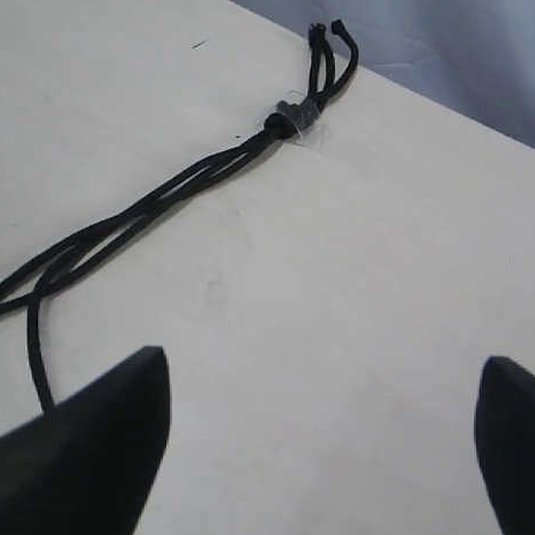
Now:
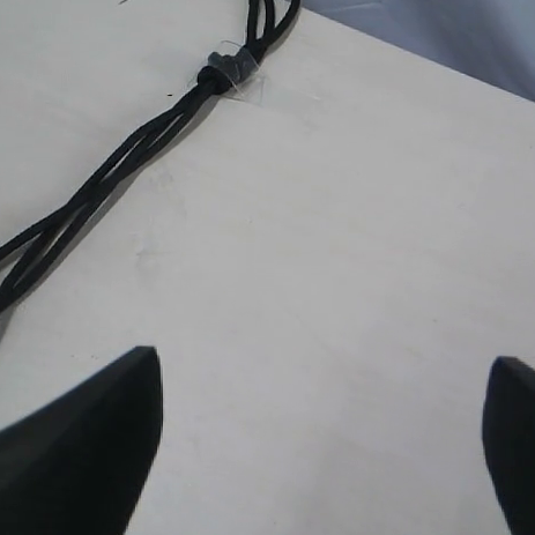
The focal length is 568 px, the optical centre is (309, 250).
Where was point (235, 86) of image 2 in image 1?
[299, 132]
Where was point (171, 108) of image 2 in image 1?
[238, 146]
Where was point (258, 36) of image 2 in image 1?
[319, 88]
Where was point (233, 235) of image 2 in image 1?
[295, 270]
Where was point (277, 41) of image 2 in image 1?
[337, 94]
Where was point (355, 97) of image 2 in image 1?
[406, 151]
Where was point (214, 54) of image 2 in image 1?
[282, 103]
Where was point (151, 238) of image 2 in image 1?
[219, 268]
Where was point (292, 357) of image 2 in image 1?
[350, 391]
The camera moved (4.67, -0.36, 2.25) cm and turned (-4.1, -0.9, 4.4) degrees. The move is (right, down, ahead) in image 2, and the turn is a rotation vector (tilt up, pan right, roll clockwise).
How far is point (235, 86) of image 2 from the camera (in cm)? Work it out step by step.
Same point in image 1: (299, 132)
Lens distortion: small
Corrected for the turn = (299, 132) rotated by (4.1, 0.9, -4.4) degrees = (297, 90)
Disparity in x = 297 - 235 = 62 px
Pixels from centre = 297 - 309 = -12 px
Depth = (focal length * move right - pixels from centre * move ahead) / disparity = (568 * 4.67 - (-12) * 2.25) / 62 = (2652.56 - (-27)) / 62 = 2679.56 / 62 = 43.2 cm
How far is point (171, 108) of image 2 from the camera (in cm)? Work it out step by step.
Same point in image 1: (238, 146)
Lens distortion: small
Corrected for the turn = (238, 146) rotated by (4.1, 0.9, -4.4) degrees = (237, 109)
Disparity in x = 237 - 171 = 66 px
Pixels from centre = 237 - 309 = -72 px
Depth = (focal length * move right - pixels from centre * move ahead) / disparity = (568 * 4.67 - (-72) * 2.25) / 66 = (2652.56 - (-162)) / 66 = 2814.56 / 66 = 42.6 cm
